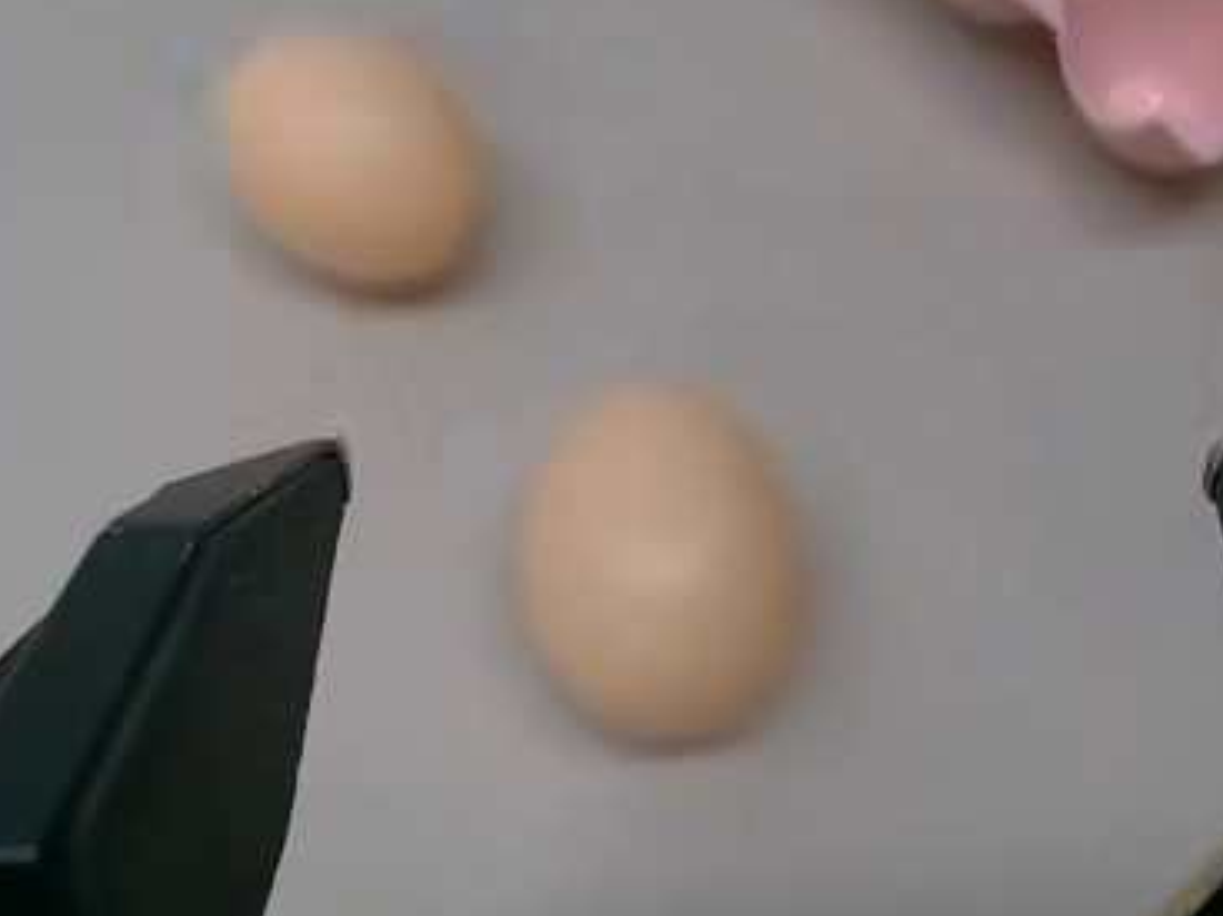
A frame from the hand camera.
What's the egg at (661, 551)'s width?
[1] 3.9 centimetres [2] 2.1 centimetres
1
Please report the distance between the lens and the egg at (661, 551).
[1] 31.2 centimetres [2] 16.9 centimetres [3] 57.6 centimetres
2
